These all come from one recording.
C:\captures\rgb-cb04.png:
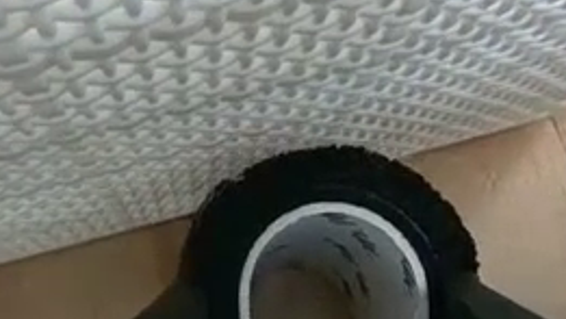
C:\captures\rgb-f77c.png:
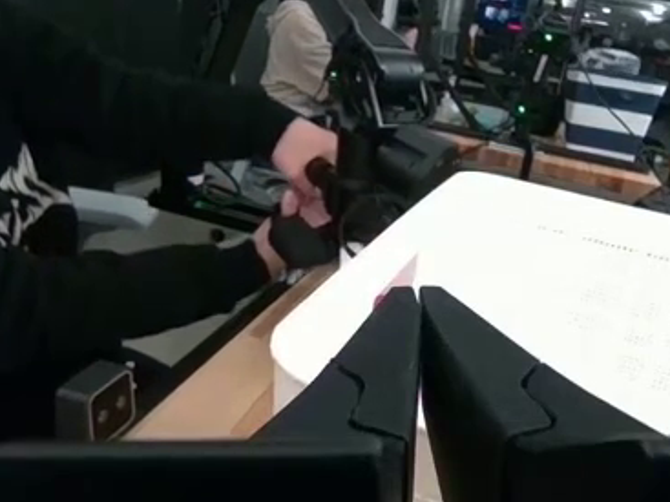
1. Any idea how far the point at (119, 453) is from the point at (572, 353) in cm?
43.0 cm
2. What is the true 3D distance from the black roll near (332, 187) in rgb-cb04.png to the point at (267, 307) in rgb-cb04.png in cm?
5.0 cm
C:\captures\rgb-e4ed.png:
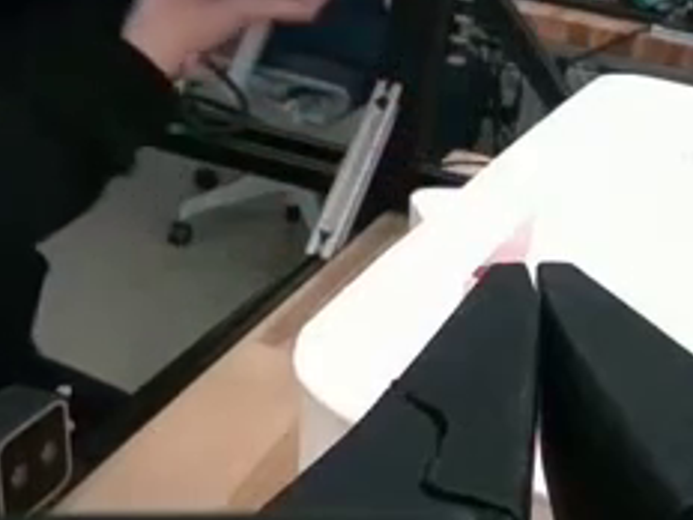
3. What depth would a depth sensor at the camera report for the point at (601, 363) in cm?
8.0 cm
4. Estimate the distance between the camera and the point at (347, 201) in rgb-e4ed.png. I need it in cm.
73.1 cm
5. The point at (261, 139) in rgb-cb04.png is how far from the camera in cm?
11.9 cm
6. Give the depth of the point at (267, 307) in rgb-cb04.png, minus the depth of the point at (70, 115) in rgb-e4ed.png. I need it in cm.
-31.6 cm
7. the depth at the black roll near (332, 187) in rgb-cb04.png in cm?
11.2 cm
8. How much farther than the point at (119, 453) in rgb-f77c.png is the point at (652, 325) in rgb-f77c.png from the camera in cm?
35.9 cm
